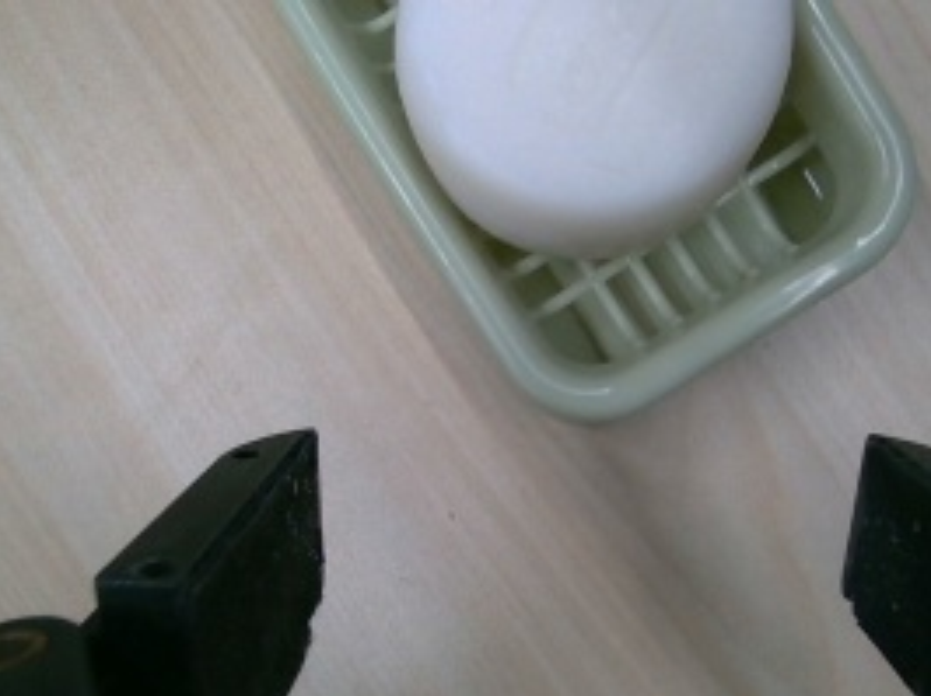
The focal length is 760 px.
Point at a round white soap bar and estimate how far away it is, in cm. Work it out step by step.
Position in the image: (589, 106)
Edges: (411, 127), (764, 127)
Size in the image = 764 - 411 = 353 px
Real size ≈ 5.7 cm
Distance = focal length × real size / size in the image = 760 × 5.7 / 353 = 12.3 cm
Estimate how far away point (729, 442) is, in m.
0.169
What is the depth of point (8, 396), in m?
0.179
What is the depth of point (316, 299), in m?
0.173
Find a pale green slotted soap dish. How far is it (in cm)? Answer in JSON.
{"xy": [610, 327], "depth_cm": 16.6}
